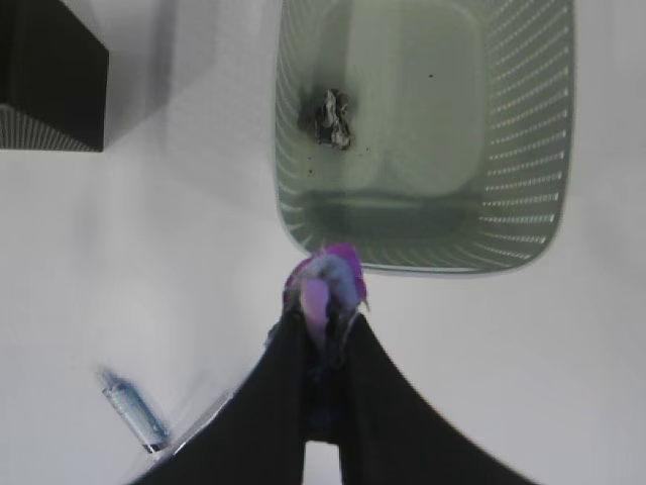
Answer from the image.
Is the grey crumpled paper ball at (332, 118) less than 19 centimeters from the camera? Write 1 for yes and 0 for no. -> 0
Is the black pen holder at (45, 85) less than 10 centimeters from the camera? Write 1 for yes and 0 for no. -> 0
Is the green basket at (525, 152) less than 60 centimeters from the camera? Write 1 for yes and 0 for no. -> 1
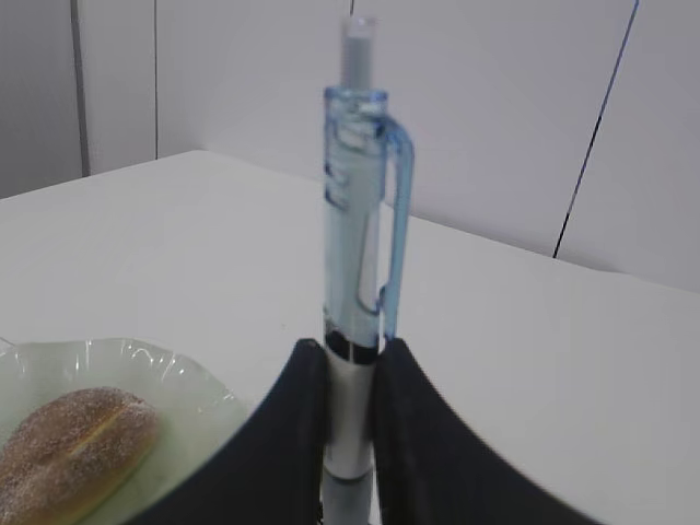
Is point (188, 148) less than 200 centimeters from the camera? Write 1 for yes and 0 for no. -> 1
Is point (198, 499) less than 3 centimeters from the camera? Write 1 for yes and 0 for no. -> 0
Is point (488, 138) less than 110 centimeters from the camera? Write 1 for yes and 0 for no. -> 1
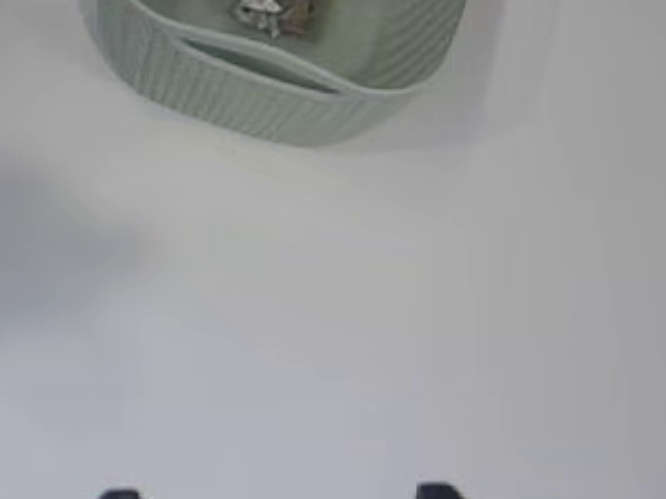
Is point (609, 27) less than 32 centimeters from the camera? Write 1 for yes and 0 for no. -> 0
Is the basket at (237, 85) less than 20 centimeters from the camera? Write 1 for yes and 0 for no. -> 0
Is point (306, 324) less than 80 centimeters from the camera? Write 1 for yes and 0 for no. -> 1
